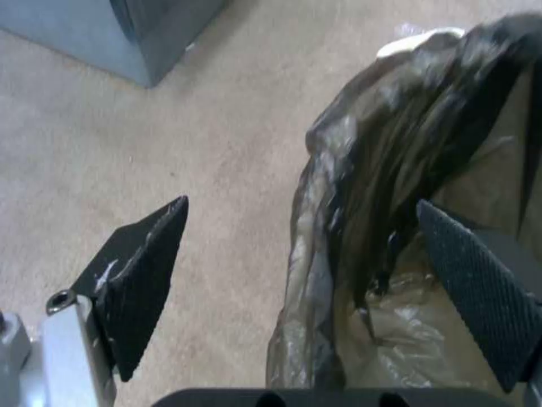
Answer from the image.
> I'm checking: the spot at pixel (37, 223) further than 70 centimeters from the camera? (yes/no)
no
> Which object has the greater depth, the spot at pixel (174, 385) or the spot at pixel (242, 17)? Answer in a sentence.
For the spot at pixel (174, 385) versus the spot at pixel (242, 17), the deeper object is the spot at pixel (242, 17).
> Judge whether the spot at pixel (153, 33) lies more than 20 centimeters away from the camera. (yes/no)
yes
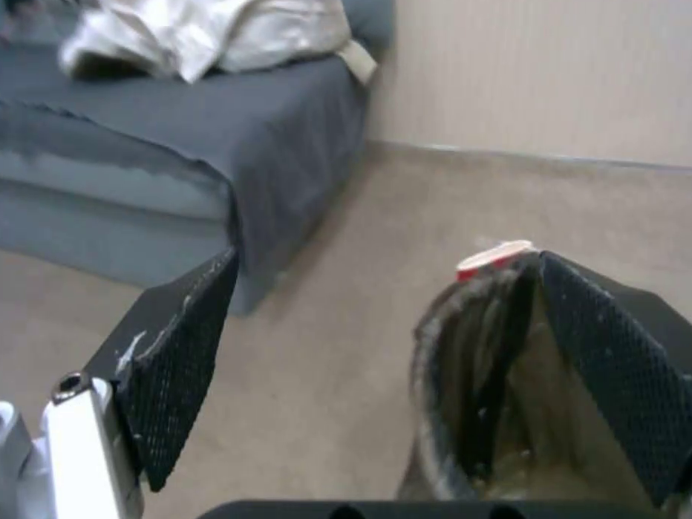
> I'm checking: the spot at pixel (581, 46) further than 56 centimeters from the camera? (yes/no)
yes
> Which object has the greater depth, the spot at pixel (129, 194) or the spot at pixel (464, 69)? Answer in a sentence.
For the spot at pixel (129, 194) versus the spot at pixel (464, 69), the deeper object is the spot at pixel (464, 69).
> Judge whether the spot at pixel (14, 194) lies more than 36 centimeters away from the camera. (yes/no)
yes
